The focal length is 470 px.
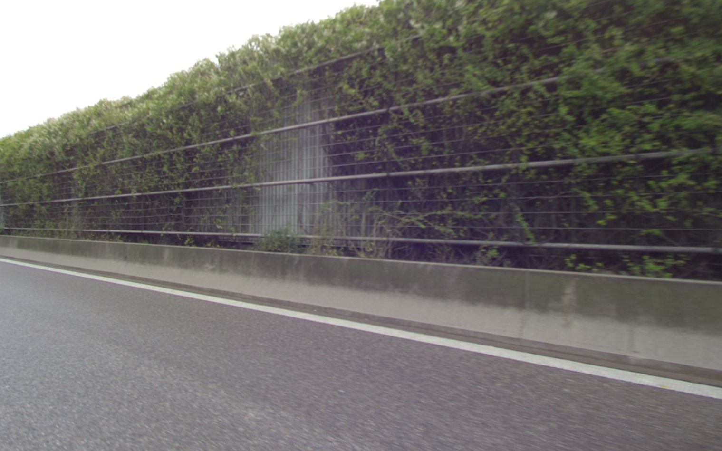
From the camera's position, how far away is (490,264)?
6.53 meters

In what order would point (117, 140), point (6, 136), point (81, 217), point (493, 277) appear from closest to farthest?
point (493, 277) → point (117, 140) → point (81, 217) → point (6, 136)

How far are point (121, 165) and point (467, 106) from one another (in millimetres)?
10777

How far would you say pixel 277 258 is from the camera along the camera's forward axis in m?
8.15

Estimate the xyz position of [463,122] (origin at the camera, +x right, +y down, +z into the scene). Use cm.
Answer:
(144, -141, 677)

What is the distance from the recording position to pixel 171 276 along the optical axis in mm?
10001

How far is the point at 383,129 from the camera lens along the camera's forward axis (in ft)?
23.8

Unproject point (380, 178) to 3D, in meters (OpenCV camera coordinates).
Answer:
(0.31, -0.74, 7.67)

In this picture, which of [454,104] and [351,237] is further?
[351,237]

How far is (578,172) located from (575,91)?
94 cm

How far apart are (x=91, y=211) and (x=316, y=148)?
31.0 ft

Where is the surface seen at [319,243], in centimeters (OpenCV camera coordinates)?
(-70, 29, 792)

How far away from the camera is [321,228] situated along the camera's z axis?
310 inches

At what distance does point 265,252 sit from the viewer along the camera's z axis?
8.52 metres

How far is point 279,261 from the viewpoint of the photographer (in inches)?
320

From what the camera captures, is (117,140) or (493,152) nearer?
(493,152)

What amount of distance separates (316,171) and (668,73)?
5.53 m

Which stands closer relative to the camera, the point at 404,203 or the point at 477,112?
the point at 477,112

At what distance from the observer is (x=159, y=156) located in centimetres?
1212

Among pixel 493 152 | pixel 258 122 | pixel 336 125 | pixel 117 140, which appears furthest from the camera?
pixel 117 140

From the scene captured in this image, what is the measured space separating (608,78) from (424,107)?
260cm

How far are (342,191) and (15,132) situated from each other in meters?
19.1

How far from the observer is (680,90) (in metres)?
5.12
